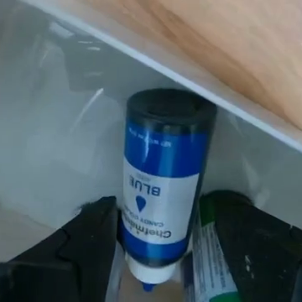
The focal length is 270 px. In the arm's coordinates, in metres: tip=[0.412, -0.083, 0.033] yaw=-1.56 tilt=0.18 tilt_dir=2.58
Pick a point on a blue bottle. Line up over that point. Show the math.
Blue bottle: at (162, 180)
Where the gripper would land: (164, 201)
Offset right in the picture ≈ -0.001 m
Offset up in the picture ≈ 0.019 m
Picture right, in the arm's axes = (cos(yaw), sin(yaw)) = (cos(-1.56), sin(-1.56)) = (0.011, -1.000)
Picture up, in the arm's axes = (-sin(yaw), cos(yaw)) = (1.000, 0.011)
Move = offset right × picture right + offset up × picture up = -0.001 × (0.011, -1.000) + 0.019 × (1.000, 0.011) = (0.019, 0.001) m
New position = tip + move = (0.412, -0.083) + (0.019, 0.001) = (0.431, -0.082) m
Distance to move = √(0.019² + 0.001²) = 0.019 m
Lined up to begin with (within 0.02 m)? 0.019 < 0.02, so yes
